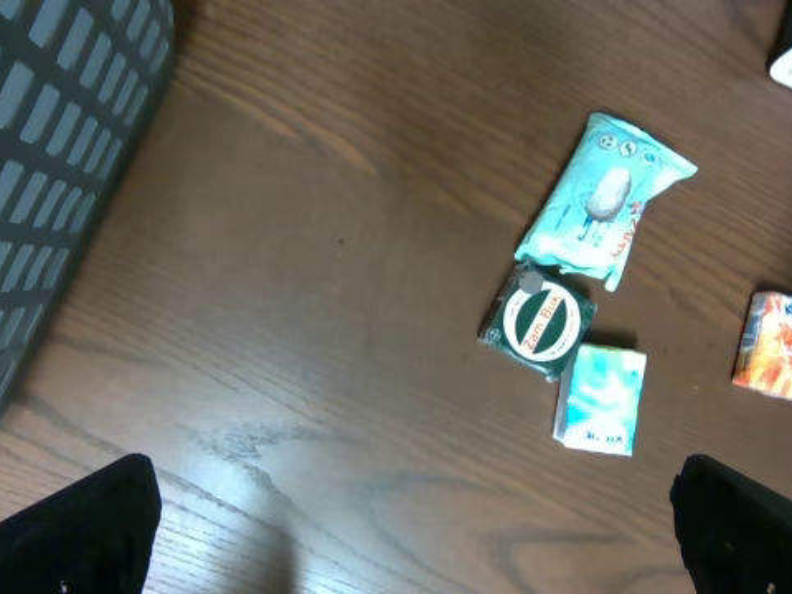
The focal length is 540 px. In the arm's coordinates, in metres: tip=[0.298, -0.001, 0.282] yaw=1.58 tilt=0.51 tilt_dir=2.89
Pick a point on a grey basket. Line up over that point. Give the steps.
Grey basket: at (23, 81)
Going straight down, the gripper lands at: (351, 359)
Offset right in the picture ≈ -0.138 m
Offset up in the picture ≈ 0.123 m
Picture right, in the arm's axes = (cos(yaw), sin(yaw)) = (cos(1.58), sin(1.58)) = (-0.009, 1.000)
Picture up, in the arm's axes = (-sin(yaw), cos(yaw)) = (-1.000, -0.009)
Move = offset right · picture right + offset up · picture up = -0.138 · (-0.009, 1.000) + 0.123 · (-1.000, -0.009) = (-0.122, -0.139) m
New position = tip + move = (0.298, -0.001) + (-0.122, -0.139) = (0.176, -0.140) m
Length of the move = √((-0.122)² + (-0.139)²) = 0.185 m
Lined up before moving (within 0.02 m)? 0.185 ≥ 0.02, so no
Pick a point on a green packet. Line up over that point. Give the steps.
Green packet: at (542, 314)
Going straight down, the gripper lands at: (351, 359)
Offset right in the picture ≈ 0.132 m
Offset up in the picture ≈ 0.034 m
Picture right, in the arm's axes = (cos(yaw), sin(yaw)) = (cos(1.58), sin(1.58)) = (-0.009, 1.000)
Picture up, in the arm's axes = (-sin(yaw), cos(yaw)) = (-1.000, -0.009)
Move = offset right · picture right + offset up · picture up = 0.132 · (-0.009, 1.000) + 0.034 · (-1.000, -0.009) = (-0.035, 0.132) m
New position = tip + move = (0.298, -0.001) + (-0.035, 0.132) = (0.263, 0.131) m
Length of the move = √((-0.035)² + 0.132²) = 0.137 m
Lined up before moving (within 0.02 m)? 0.137 ≥ 0.02, so no
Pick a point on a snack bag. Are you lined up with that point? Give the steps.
Snack bag: at (787, 327)
Going straight down, the gripper lands at: (351, 359)
Offset right in the picture ≈ 0.329 m
Offset up in the picture ≈ 0.025 m
Picture right, in the arm's axes = (cos(yaw), sin(yaw)) = (cos(1.58), sin(1.58)) = (-0.009, 1.000)
Picture up, in the arm's axes = (-sin(yaw), cos(yaw)) = (-1.000, -0.009)
Move = offset right · picture right + offset up · picture up = 0.329 · (-0.009, 1.000) + 0.025 · (-1.000, -0.009) = (-0.028, 0.329) m
New position = tip + move = (0.298, -0.001) + (-0.028, 0.329) = (0.270, 0.328) m
Length of the move = √((-0.028)² + 0.329²) = 0.330 m
Lined up (within 0.02 m)? 0.330 ≥ 0.02, so no
